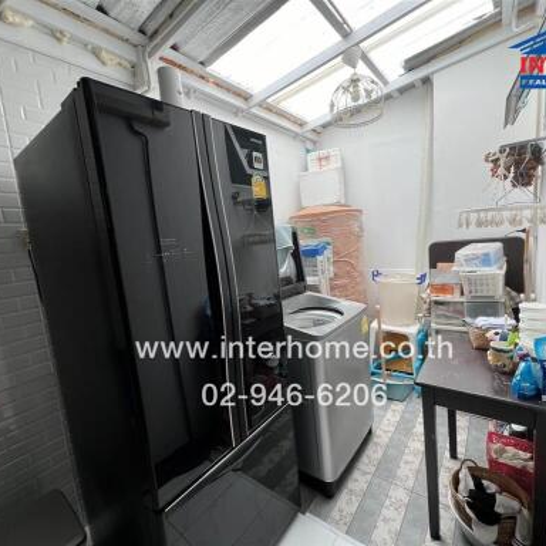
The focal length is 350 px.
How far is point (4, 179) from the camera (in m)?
1.462
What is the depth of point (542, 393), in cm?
117.3
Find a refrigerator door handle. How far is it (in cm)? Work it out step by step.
Location: (221, 287)
Edge pixels: (195, 120), (238, 441)
Size in pixels = √((238 - 195)² + (441 - 120)²) = 324 px
True size ≈ 115.5 cm
Depth = focal length · true size / size in pixels = 350 · 115.5 / 324 = 124.8 cm
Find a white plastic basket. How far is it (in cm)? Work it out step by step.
Location: (484, 283)
Edge pixels: (462, 285), (504, 280)
Size in pixels = √((504 - 462)² + (285 - 280)²) = 42 px
True size ≈ 22.3 cm
Depth = focal length · true size / size in pixels = 350 · 22.3 / 42 = 185.8 cm
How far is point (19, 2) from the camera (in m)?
1.431
